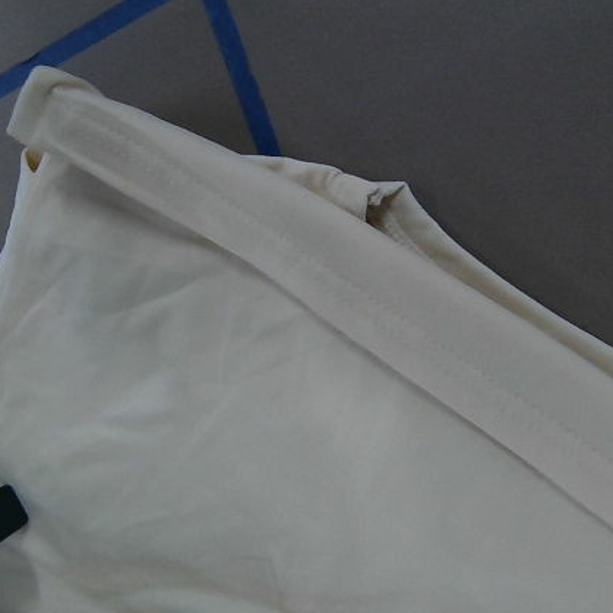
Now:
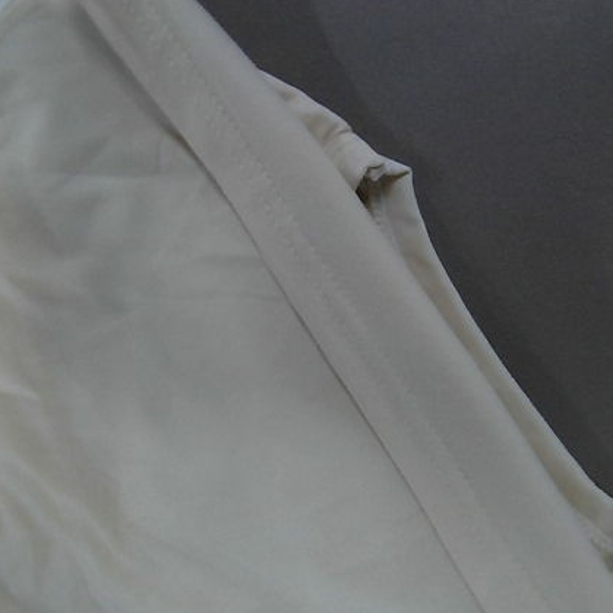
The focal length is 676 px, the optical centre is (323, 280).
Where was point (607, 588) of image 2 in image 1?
out of view
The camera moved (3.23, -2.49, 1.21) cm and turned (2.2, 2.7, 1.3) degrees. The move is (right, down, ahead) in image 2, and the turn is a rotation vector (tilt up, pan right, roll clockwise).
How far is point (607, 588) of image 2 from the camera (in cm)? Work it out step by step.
Match in image 1: out of view, so can't triangulate
Estimated depth: about 20.0 cm
